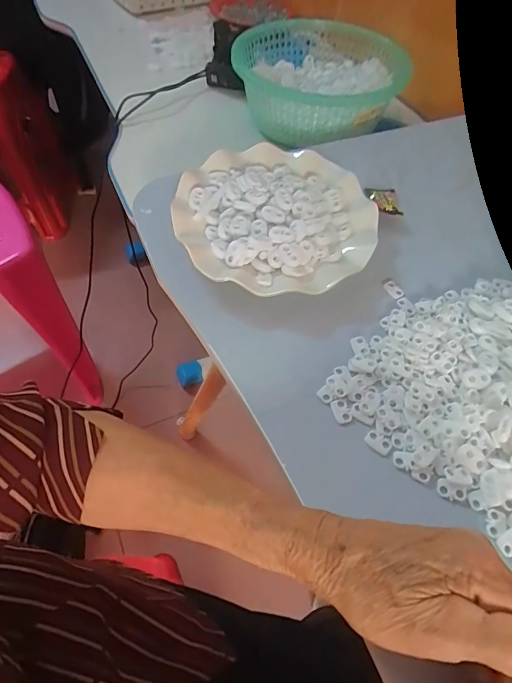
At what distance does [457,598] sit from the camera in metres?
0.186

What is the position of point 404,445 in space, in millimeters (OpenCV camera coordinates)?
(103, 73, 294)

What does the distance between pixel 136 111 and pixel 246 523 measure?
0.595 metres

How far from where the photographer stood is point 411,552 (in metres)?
0.199

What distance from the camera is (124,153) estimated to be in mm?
600

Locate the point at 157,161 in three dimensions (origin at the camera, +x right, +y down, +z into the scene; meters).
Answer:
(-0.150, -0.273, 0.642)

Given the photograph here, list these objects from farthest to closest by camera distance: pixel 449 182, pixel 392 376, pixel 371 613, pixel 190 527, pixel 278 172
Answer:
pixel 449 182 → pixel 278 172 → pixel 392 376 → pixel 190 527 → pixel 371 613

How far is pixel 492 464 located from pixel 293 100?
0.452 m

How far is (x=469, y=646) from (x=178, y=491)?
0.155 metres

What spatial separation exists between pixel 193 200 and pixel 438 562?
0.322 m

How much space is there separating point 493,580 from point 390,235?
30.9 cm

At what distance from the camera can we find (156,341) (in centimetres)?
113.2

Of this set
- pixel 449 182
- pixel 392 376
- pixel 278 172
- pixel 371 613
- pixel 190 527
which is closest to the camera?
pixel 371 613

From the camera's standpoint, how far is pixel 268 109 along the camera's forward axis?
1.794 ft

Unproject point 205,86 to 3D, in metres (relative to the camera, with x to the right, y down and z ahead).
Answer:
(-0.078, -0.392, 0.651)

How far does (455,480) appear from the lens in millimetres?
279

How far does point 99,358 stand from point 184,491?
838 mm

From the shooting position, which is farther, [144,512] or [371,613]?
[144,512]

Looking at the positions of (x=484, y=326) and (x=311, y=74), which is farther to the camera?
(x=311, y=74)

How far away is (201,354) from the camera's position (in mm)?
1145

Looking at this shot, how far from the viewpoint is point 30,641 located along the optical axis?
29.9cm

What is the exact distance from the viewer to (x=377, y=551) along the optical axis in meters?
0.203
